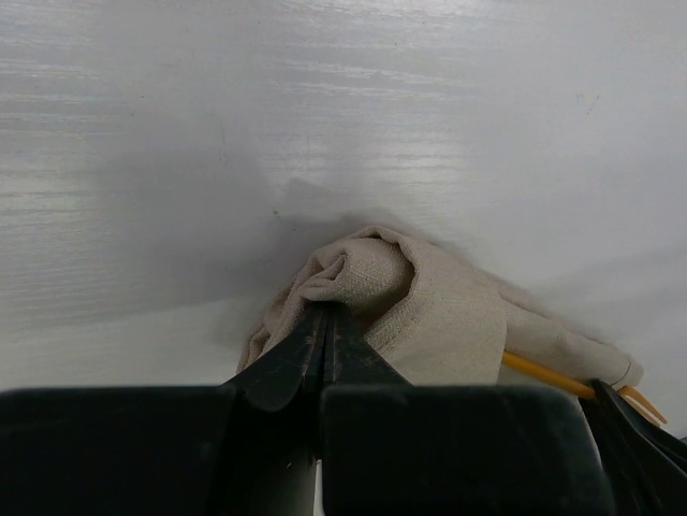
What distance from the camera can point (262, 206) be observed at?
5.24 inches

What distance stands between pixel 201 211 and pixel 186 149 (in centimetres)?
1.9

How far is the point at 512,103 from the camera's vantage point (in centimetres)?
14.4

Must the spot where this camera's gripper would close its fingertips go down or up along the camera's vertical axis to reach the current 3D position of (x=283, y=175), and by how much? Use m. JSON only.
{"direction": "up", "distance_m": 0.043}

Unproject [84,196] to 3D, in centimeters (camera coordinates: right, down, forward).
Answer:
(-7.1, -1.8, 11.3)

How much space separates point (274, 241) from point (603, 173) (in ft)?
0.475

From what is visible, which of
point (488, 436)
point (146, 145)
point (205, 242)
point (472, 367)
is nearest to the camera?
point (488, 436)

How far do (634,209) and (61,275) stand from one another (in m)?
0.241

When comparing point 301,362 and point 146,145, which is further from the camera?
point 146,145

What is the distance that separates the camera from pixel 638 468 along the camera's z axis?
0.190 metres

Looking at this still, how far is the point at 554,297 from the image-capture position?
8.72 inches

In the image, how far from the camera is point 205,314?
0.487 ft

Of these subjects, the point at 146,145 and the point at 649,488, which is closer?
the point at 146,145

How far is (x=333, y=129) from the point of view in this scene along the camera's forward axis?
0.416 ft

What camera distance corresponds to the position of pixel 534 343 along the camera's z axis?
195 mm

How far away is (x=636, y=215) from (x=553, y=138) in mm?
83

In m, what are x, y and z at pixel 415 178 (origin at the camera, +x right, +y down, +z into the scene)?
(0.024, -0.030, 0.148)

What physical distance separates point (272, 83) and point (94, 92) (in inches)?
1.70

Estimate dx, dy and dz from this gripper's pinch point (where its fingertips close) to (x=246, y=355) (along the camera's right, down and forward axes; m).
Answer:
(-0.033, 0.019, 0.014)

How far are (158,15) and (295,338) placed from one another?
8.3cm

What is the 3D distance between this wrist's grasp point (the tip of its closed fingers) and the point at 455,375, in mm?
61

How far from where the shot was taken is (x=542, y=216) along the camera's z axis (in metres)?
0.182

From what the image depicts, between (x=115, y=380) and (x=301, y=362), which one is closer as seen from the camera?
(x=301, y=362)

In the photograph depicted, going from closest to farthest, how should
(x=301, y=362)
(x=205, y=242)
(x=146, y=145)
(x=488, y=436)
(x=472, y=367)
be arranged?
1. (x=488, y=436)
2. (x=301, y=362)
3. (x=146, y=145)
4. (x=205, y=242)
5. (x=472, y=367)

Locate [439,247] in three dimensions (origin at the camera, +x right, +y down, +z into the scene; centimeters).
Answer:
(3.8, -0.7, 17.1)

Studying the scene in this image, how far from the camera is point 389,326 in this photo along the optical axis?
5.29 inches

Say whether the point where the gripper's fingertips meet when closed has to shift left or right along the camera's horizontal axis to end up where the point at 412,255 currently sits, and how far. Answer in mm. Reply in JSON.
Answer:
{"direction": "right", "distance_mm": 27}
